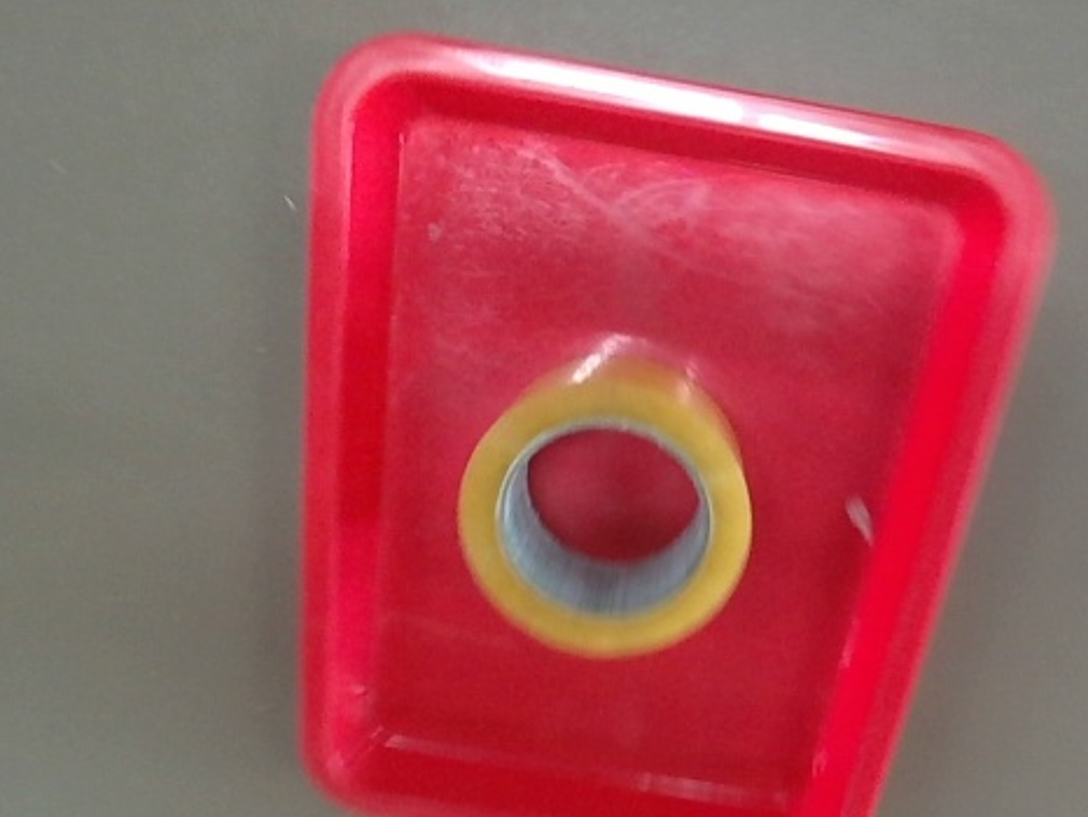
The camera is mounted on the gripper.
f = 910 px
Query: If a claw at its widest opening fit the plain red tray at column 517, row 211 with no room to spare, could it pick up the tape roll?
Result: yes
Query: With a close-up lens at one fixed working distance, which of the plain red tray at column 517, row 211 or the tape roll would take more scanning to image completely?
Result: the plain red tray
